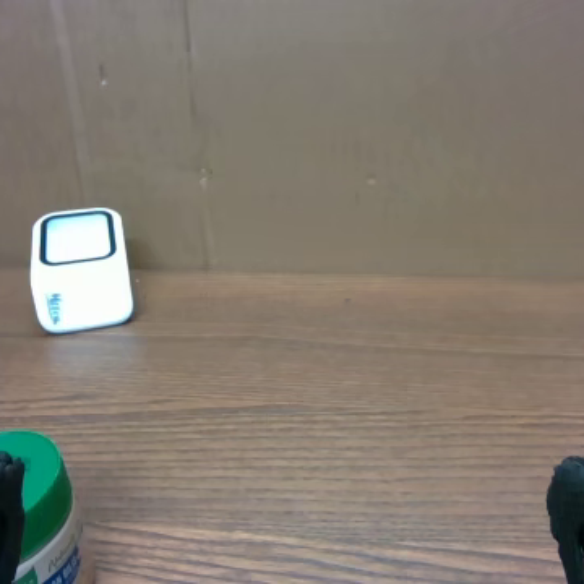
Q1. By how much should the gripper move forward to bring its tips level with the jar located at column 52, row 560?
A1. Approximately 8.8 centimeters.

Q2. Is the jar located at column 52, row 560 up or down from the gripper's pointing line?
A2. Down.

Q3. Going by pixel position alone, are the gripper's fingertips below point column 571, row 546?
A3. No.

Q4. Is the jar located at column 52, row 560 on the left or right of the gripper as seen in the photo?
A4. Left.

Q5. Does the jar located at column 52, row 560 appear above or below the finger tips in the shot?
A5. Below.

